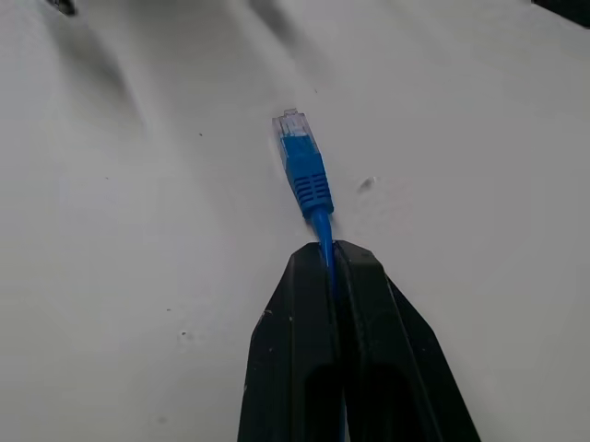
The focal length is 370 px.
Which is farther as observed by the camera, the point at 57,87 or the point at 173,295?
the point at 57,87

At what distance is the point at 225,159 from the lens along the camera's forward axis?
0.430 feet

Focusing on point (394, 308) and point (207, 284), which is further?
point (207, 284)

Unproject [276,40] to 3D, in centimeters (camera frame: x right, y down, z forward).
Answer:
(-0.7, -8.5, 16.9)

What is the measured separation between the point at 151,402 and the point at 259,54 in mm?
142

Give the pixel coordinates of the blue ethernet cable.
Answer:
(304, 180)

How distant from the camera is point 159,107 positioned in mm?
142

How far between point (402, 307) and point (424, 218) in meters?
0.064

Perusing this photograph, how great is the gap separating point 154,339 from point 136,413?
1.8 centimetres

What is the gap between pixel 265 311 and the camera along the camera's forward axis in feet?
0.236

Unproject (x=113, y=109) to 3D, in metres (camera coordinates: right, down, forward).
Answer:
(-0.068, -0.043, 0.140)

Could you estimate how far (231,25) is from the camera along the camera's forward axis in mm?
172

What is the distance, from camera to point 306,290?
2.84 inches

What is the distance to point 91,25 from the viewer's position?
0.533 ft

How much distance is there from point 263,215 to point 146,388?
0.060 metres

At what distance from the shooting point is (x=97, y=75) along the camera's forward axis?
0.148 meters

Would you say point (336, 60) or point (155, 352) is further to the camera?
point (336, 60)

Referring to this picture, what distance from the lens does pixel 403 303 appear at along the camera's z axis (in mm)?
71
